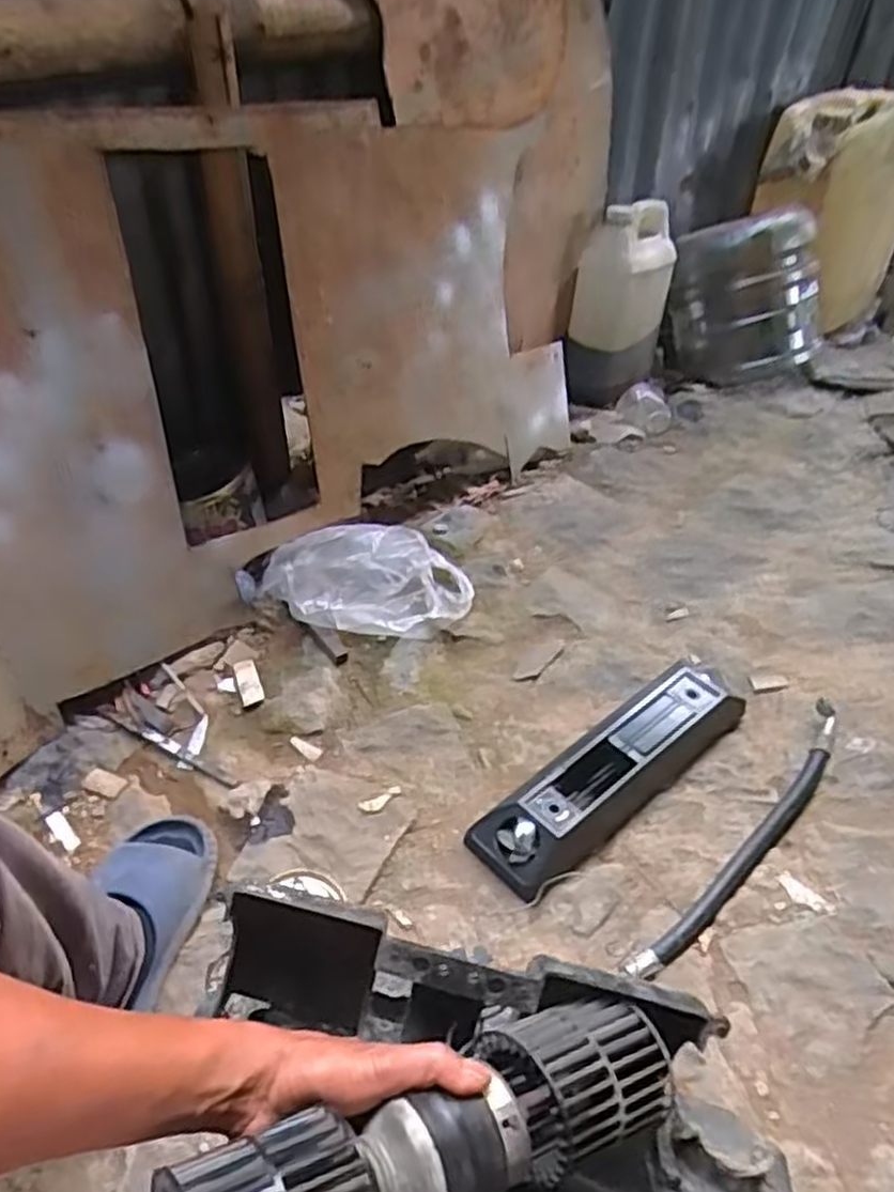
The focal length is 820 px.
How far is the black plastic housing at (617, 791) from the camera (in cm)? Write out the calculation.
Edge pixels: (492, 873), (724, 684)
Physical span ≈ 34.5 cm
Span in pixels = √((724 - 492)² + (873 - 684)²) = 299 px
Depth = focal length · physical span / span in pixels = 820 · 34.5 / 299 = 94.6 cm
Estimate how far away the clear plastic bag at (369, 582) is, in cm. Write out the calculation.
Edge pixels: (235, 577), (474, 591)
Physical span ≈ 33.1 cm
Span in pixels = √((474 - 235)² + (591 - 577)²) = 239 px
Depth = focal length · physical span / span in pixels = 820 · 33.1 / 239 = 113.6 cm
